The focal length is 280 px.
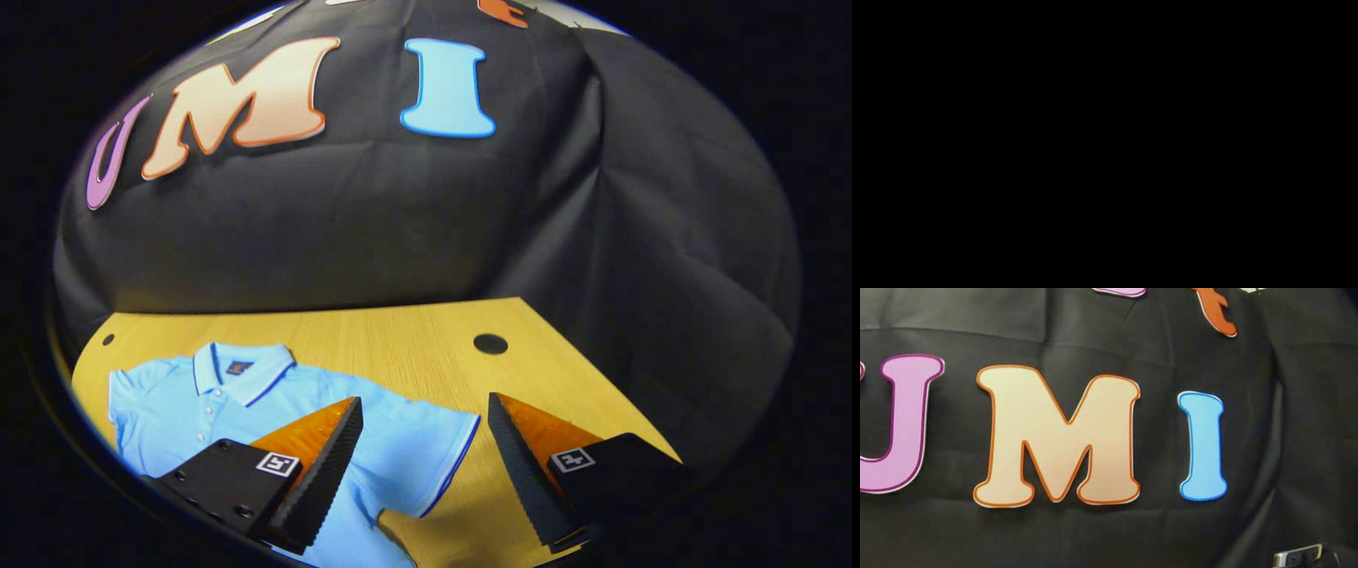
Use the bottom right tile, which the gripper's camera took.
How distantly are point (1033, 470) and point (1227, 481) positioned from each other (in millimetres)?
517

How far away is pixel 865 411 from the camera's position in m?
0.380

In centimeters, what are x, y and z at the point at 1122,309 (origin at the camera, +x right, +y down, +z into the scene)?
(6.6, -34.9, 68.0)

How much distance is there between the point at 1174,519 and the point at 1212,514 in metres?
0.133

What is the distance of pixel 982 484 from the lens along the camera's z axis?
1.503ft

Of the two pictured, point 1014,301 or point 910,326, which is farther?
point 1014,301

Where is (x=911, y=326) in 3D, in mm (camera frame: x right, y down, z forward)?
(-388, -273, 453)

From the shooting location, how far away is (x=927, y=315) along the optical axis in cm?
47.4

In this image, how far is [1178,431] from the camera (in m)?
0.652

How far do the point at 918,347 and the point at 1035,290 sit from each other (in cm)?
32.6

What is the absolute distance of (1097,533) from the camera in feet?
1.772

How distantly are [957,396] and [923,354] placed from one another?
0.121m

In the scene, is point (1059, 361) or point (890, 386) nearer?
point (890, 386)

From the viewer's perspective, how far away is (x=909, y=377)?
0.414 meters

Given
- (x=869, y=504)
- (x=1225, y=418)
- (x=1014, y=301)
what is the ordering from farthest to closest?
(x=1225, y=418), (x=1014, y=301), (x=869, y=504)

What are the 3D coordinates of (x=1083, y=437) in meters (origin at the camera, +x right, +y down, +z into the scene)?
(-0.051, 0.022, 0.551)

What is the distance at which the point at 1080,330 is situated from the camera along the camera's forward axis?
616 millimetres

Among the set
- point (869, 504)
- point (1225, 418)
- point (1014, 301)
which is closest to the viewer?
point (869, 504)

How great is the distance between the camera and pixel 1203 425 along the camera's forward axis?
67.8cm

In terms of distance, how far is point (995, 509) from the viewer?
0.463 m

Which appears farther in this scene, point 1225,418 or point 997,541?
point 1225,418

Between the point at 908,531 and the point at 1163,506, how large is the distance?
55.1cm

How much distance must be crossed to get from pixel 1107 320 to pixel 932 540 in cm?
69.2
